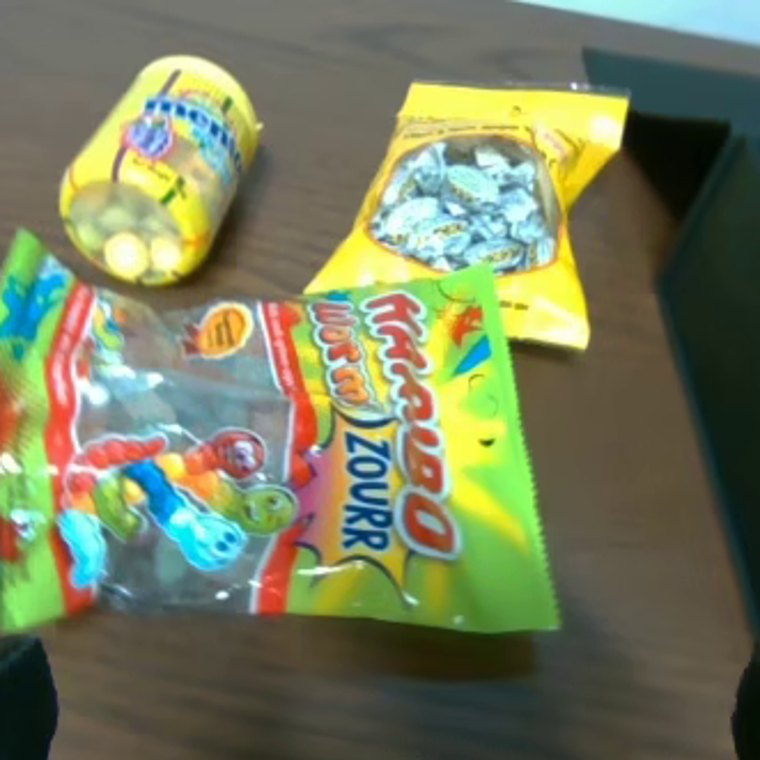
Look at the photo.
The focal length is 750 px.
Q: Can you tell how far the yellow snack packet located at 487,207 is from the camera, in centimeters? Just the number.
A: 31.6
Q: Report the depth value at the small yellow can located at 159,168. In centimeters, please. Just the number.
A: 26.5
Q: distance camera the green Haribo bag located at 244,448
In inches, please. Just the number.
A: 9.1
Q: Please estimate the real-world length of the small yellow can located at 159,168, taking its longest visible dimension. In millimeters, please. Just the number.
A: 98
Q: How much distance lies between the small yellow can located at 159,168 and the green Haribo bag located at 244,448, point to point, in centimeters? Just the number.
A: 11.1
